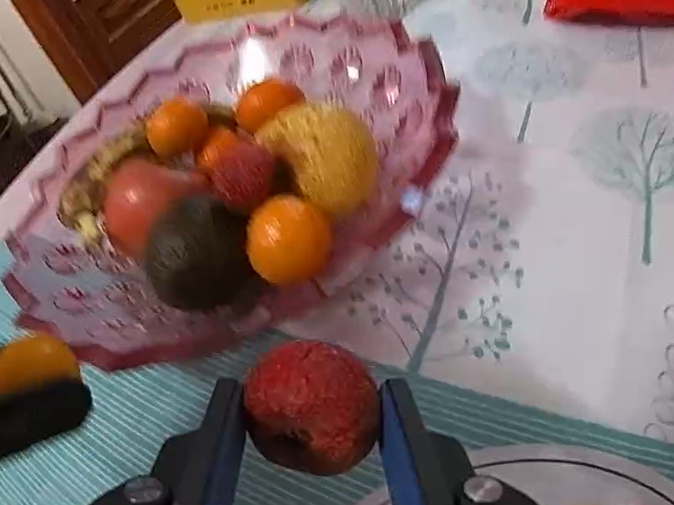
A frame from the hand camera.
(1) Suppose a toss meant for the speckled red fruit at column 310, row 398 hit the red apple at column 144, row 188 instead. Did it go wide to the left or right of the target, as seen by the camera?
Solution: Left.
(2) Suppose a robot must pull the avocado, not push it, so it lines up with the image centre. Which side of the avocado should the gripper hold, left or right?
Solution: Right.
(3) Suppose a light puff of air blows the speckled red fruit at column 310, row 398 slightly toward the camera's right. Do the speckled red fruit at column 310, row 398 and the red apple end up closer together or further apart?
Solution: Further apart.
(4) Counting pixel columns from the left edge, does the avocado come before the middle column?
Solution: Yes.
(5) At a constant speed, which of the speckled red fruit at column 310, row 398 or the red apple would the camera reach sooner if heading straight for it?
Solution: The speckled red fruit.
